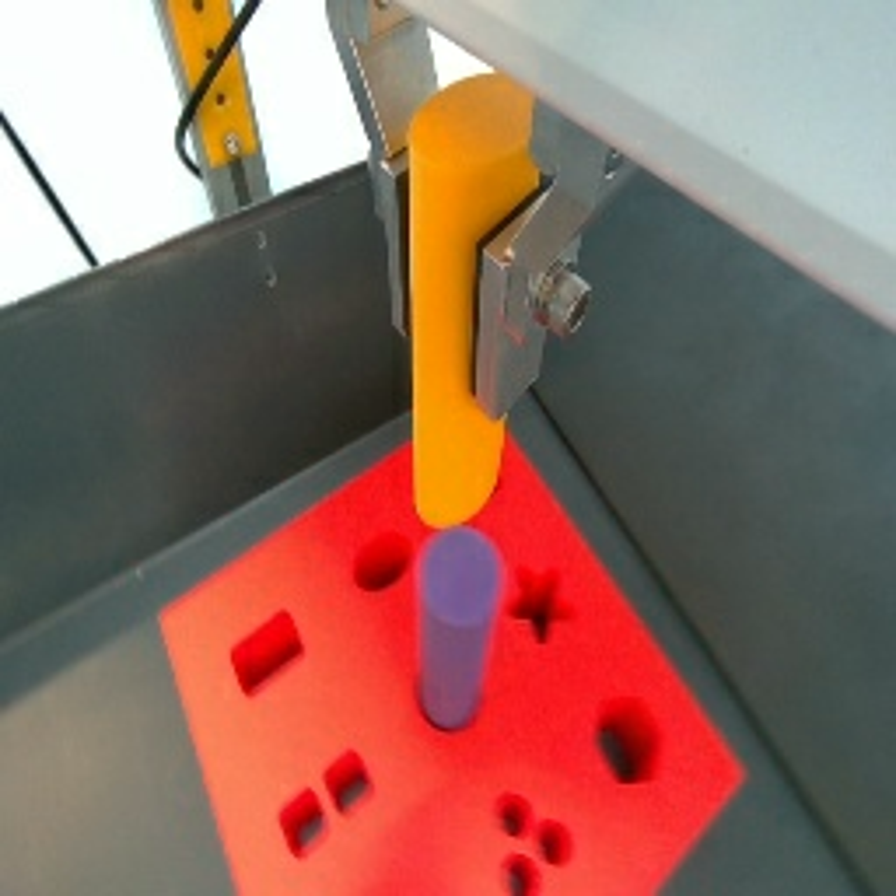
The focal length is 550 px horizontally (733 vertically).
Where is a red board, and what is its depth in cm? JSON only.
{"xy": [586, 764], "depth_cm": 27.9}
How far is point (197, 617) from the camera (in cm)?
30.9
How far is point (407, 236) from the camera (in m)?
0.142
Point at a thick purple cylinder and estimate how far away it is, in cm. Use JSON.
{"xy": [460, 572], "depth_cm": 21.5}
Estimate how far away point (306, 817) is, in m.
0.287
